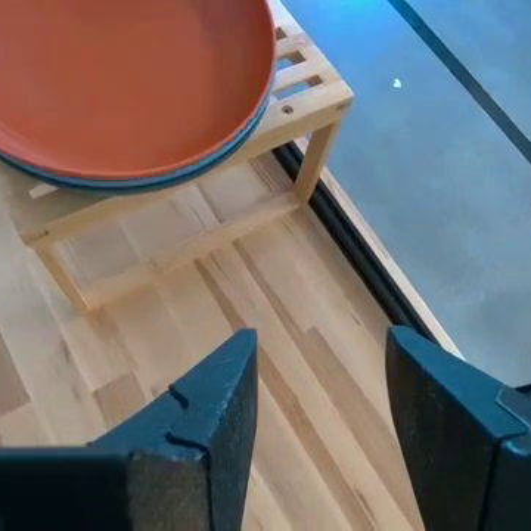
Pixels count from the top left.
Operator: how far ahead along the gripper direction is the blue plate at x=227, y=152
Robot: approx. 198 millimetres
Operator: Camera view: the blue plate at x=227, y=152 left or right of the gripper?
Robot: left
